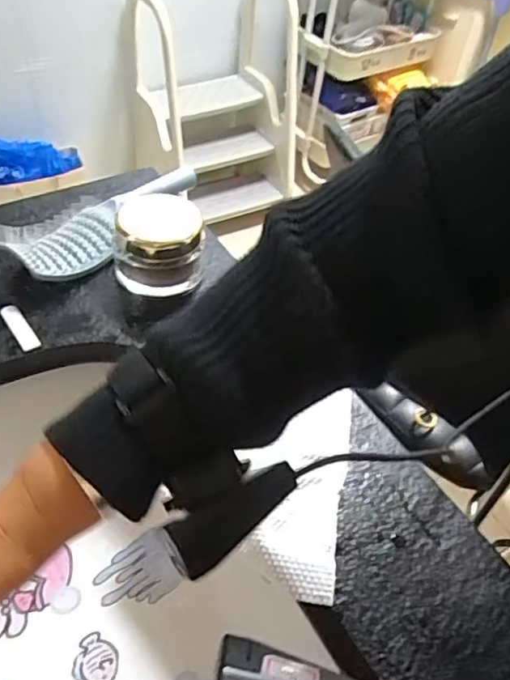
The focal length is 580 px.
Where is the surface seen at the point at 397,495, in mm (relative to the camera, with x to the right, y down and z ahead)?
(103, 118, 435)

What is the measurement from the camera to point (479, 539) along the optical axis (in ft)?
1.36

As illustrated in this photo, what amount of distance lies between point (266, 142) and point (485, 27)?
2.505 feet

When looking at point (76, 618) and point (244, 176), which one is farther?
point (244, 176)

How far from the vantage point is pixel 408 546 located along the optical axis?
406 millimetres

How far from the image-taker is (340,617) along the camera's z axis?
0.36 metres

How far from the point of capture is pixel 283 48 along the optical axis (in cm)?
213.7

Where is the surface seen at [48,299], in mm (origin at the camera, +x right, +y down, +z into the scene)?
(-203, -38, 554)

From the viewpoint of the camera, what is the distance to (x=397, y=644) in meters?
0.36

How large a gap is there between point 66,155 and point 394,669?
71.89 inches

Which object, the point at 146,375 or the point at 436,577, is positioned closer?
the point at 146,375

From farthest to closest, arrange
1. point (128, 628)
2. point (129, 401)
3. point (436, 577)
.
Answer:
point (128, 628), point (436, 577), point (129, 401)

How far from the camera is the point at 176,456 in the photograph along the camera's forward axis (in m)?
0.27

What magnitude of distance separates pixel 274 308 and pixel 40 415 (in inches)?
13.33

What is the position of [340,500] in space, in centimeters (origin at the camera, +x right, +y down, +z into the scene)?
(6.1, 12.0, 42.4)

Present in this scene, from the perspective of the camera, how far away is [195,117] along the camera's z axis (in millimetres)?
2028

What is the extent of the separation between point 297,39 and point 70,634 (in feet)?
6.53

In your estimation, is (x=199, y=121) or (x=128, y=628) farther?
(x=199, y=121)

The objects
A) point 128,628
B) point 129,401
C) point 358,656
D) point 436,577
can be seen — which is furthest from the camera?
point 128,628

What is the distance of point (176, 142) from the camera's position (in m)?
2.00

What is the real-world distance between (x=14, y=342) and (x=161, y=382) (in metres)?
0.30

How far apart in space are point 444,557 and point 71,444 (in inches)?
10.97

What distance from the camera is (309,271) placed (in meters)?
0.26
